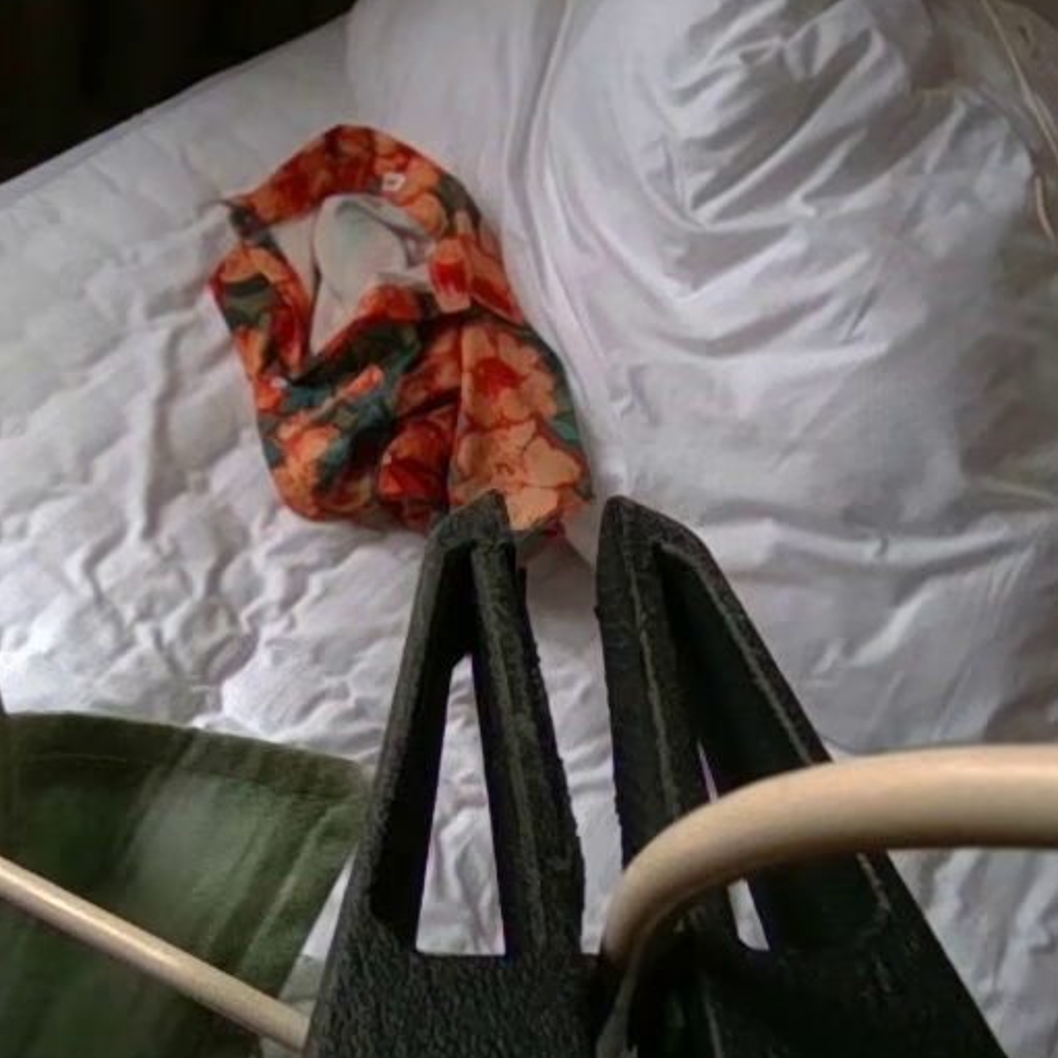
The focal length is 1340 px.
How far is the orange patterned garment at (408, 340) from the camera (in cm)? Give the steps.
Real span: about 22.1 cm
Edge pixels: (253, 392), (515, 306)
Apparent span = sqrt((515 - 253)^2 + (392 - 306)^2) = 276 px
Distance from the camera = focal length * real span / apparent span = 1340 * 22.1 / 276 = 107.3 cm
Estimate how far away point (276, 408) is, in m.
1.06
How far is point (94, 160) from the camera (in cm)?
120.3
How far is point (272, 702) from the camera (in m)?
0.93
